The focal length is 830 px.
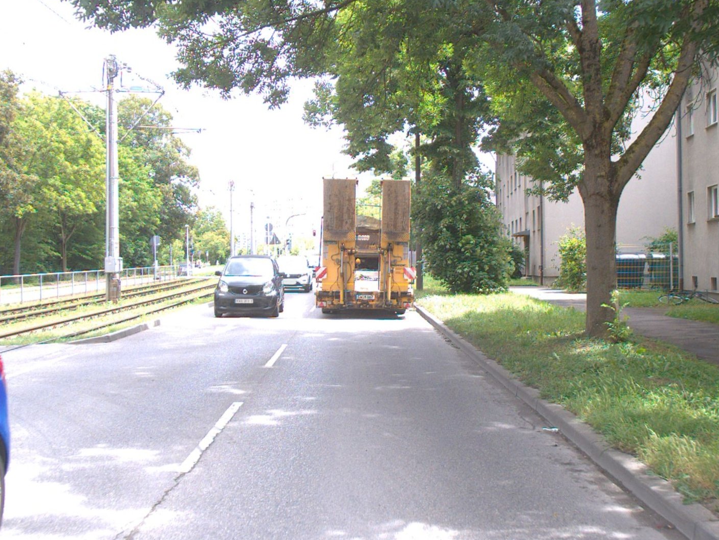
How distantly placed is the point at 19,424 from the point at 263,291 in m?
17.1

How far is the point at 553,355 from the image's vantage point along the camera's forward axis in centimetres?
1133

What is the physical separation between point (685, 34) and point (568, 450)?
3.21 metres

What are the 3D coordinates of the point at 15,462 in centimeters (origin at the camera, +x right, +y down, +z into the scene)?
(-185, 98, 450)

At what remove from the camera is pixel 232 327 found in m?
18.2

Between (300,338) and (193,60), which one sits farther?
(300,338)

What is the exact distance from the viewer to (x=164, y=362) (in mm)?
12326

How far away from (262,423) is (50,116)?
50.3 m

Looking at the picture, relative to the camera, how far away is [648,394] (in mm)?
7955

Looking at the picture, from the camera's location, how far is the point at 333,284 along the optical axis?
20845mm

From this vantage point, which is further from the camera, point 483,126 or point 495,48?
point 483,126

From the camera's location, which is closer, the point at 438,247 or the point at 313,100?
the point at 313,100

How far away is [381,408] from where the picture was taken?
8631 millimetres

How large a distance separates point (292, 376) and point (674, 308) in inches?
505

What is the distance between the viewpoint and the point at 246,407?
8.64 meters

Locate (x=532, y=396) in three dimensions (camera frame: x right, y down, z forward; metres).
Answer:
(1.87, 1.30, 8.91)

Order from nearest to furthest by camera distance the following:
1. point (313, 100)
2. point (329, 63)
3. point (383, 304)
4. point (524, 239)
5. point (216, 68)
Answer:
point (216, 68) → point (329, 63) → point (313, 100) → point (383, 304) → point (524, 239)

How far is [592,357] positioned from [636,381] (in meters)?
2.45

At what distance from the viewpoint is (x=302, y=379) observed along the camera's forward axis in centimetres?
1074

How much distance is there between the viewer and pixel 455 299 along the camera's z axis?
24.3 meters

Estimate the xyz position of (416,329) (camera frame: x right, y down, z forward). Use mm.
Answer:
(1250, 1242, 18221)

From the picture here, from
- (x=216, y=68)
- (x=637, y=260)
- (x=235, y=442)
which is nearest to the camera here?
(x=235, y=442)

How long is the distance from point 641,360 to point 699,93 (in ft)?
12.9
